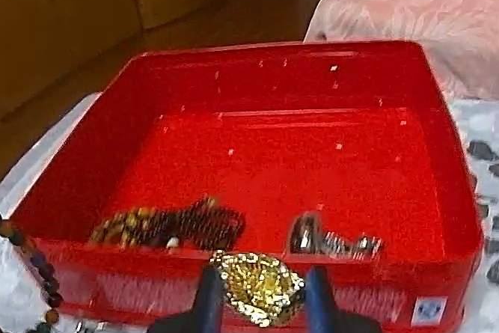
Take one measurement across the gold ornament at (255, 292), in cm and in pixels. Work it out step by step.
True size: about 2.0 cm
Edges: (253, 324), (258, 253)
Size in the image = sqrt((258 - 253)^2 + (324 - 253)^2) = 71 px
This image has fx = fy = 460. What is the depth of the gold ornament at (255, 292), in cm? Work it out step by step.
Depth = focal length * true size / size in the image = 460 * 2.0 / 71 = 13.0 cm
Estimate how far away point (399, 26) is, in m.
0.709
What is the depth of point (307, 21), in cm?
188.7
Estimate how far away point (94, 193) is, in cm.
32.2
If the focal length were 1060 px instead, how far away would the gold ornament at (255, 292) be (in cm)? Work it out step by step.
Depth = focal length * true size / size in the image = 1060 * 2.0 / 71 = 29.9 cm
